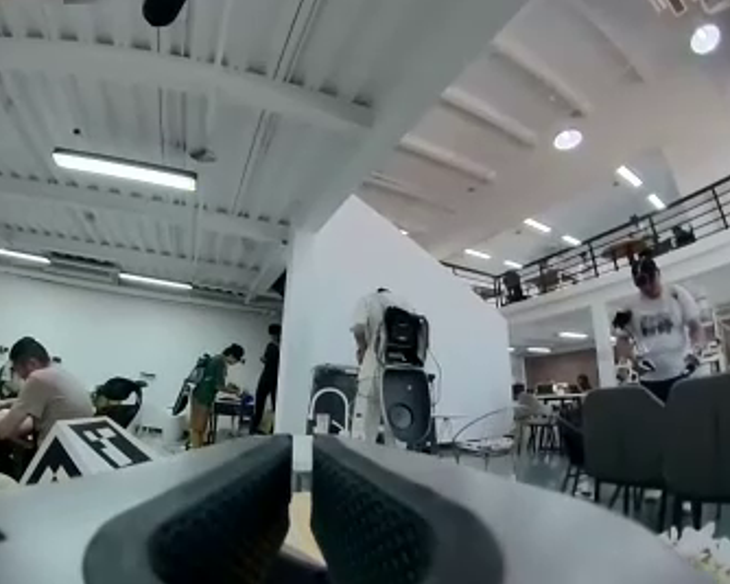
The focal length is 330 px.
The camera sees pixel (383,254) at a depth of 435 centimetres.
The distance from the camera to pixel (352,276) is 395 centimetres.
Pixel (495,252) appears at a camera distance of 820 centimetres.
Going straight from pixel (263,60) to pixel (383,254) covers 296 centimetres.
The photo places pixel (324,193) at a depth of 278 centimetres.
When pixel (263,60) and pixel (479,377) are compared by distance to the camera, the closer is pixel (263,60).
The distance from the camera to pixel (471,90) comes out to 511 centimetres.
